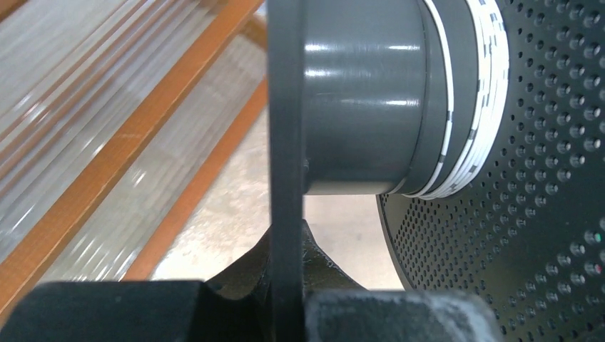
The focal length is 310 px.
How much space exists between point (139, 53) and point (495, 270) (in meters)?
0.427

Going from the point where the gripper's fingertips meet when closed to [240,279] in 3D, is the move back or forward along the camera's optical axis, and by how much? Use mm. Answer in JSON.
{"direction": "back", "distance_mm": 71}

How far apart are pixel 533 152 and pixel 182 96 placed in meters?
0.221

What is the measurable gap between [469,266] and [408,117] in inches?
2.15

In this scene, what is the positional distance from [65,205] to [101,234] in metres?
0.159

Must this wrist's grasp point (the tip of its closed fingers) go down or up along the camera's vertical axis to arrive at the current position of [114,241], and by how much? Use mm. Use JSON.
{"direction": "down", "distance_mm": 48}

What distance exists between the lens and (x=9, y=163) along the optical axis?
1.026 feet

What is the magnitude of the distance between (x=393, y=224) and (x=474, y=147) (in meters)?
0.076

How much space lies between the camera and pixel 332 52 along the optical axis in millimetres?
106

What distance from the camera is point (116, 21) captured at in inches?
14.44

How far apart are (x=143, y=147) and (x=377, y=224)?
0.318m

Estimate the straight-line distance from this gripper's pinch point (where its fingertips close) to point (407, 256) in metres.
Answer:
0.058

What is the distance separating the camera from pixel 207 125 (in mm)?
386

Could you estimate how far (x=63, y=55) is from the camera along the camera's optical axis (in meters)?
0.349

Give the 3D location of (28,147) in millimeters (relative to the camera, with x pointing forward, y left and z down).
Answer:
(320, 295, -28)

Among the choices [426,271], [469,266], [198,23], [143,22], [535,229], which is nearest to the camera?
[535,229]

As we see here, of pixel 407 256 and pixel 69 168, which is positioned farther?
pixel 69 168

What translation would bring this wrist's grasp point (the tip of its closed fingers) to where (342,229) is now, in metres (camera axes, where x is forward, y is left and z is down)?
(0.267, -0.056, 0.050)

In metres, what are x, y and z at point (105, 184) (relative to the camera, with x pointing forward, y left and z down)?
(0.199, 0.132, 0.007)

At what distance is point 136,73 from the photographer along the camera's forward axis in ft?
1.216

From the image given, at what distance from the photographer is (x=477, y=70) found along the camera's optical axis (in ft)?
0.315

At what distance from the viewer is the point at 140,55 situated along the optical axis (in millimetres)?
375

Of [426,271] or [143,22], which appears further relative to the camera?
[143,22]

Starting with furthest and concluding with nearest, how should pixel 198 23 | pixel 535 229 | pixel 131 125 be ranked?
1. pixel 198 23
2. pixel 131 125
3. pixel 535 229

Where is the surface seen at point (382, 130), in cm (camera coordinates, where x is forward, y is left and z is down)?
(10.8, -2.7, -1.5)

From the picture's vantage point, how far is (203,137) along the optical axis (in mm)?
381

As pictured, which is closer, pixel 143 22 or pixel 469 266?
pixel 469 266
